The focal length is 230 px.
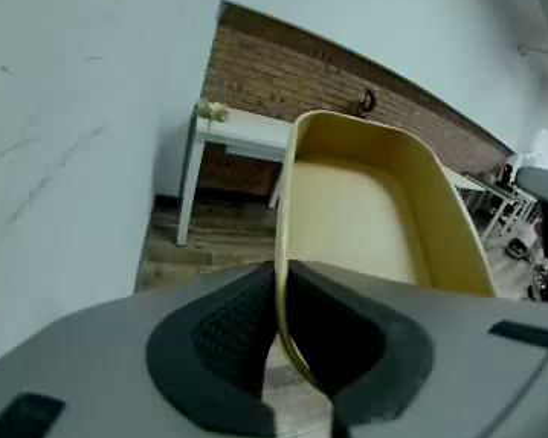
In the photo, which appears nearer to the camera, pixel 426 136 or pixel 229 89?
pixel 229 89

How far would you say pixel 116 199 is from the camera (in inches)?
20.41

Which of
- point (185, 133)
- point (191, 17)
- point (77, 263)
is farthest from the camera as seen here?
point (185, 133)

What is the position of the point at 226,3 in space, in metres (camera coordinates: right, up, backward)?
(-0.308, 1.300, -0.998)

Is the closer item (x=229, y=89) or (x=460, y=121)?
(x=229, y=89)

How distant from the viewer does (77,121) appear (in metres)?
0.220

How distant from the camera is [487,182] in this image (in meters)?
2.755

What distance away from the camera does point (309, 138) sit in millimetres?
172

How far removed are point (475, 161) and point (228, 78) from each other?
12.066 feet

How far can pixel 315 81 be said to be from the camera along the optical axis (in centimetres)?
147.6

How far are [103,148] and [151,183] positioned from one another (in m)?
0.956

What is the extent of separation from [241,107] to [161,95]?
68.5 cm

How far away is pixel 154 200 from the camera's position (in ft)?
4.913

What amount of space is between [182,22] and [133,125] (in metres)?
0.797

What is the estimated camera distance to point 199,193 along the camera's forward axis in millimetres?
1771

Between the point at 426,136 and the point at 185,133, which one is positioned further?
the point at 426,136

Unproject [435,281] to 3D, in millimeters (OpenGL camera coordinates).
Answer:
(116, -52, -154)

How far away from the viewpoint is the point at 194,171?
108.3 cm

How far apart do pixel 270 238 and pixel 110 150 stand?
1.350 metres

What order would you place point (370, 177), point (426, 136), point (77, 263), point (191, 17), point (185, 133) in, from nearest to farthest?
point (370, 177), point (77, 263), point (191, 17), point (185, 133), point (426, 136)

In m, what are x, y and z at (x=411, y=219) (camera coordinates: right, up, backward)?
(0.107, -0.004, -0.169)

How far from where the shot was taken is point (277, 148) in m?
1.114

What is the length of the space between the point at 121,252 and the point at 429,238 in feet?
2.506
